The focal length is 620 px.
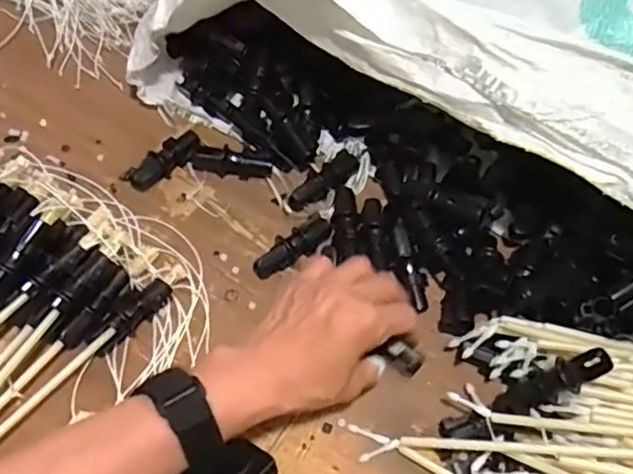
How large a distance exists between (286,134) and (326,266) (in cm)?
14.1

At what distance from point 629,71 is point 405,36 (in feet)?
0.454

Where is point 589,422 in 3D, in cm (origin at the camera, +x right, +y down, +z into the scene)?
(17.2, 11.7, 38.9)

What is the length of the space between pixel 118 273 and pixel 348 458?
0.686 feet

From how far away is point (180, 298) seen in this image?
0.461 metres

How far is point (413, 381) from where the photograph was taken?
1.443 feet

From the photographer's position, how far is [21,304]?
1.404ft

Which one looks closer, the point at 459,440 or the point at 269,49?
the point at 459,440

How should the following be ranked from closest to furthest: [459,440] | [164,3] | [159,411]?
[159,411] < [459,440] < [164,3]

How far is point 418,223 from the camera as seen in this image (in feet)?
1.525

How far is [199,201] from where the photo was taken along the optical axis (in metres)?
0.508

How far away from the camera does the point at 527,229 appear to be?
0.470m

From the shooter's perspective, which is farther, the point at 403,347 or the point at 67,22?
the point at 67,22

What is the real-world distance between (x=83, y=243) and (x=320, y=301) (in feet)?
0.614

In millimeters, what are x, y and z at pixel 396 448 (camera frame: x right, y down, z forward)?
(53, 141, 408)

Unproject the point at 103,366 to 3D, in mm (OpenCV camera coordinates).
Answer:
(-152, 92, 439)

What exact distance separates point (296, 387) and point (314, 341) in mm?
29

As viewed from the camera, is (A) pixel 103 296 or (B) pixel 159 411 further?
(A) pixel 103 296

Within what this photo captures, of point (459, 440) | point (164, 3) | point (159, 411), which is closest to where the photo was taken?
point (159, 411)

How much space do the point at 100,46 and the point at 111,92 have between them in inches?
2.28

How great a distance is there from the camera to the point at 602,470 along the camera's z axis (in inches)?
14.82

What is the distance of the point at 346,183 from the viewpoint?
20.36 inches

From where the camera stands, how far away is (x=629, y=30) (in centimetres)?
38.7
